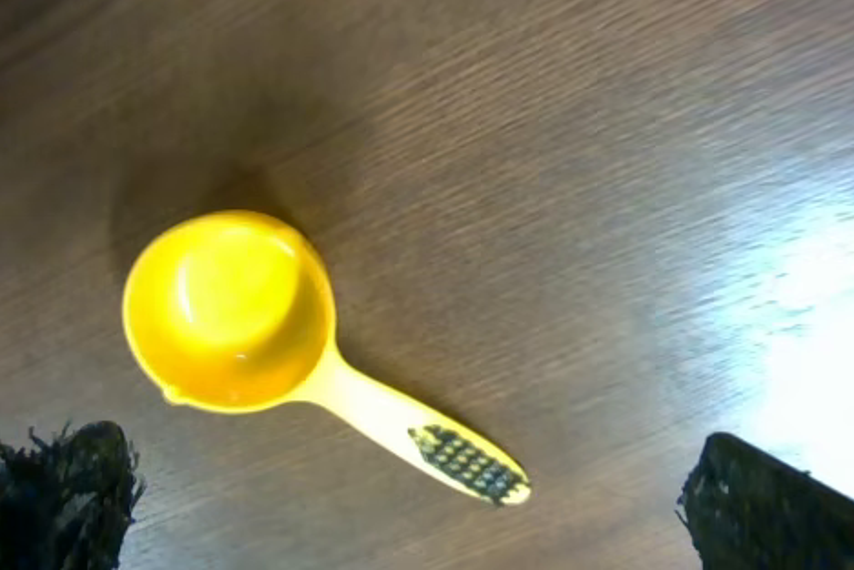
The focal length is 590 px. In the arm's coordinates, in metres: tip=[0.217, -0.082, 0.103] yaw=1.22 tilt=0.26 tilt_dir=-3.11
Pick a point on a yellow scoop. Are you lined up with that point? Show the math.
Yellow scoop: at (230, 317)
Where the gripper would land: (451, 281)
Gap right in the image ~ -0.076 m
Gap up in the image ~ -0.013 m
Image right, in the arm's axes = (cos(yaw), sin(yaw)) = (cos(1.22), sin(1.22)) = (0.344, 0.939)
Image up, in the arm's axes = (-sin(yaw), cos(yaw)) = (-0.939, 0.344)
Move = gap right * image right + gap up * image up = -0.076 * (0.344, 0.939) + (-0.013) * (-0.939, 0.344) = (-0.014, -0.076) m
Goal = tip + move = (0.217, -0.082) + (-0.014, -0.076) = (0.203, -0.158) m
Distance to move = sqrt((-0.014)**2 + (-0.076)**2) = 0.077 m
Lined up (within 0.02 m)? 0.077 >= 0.02, so no
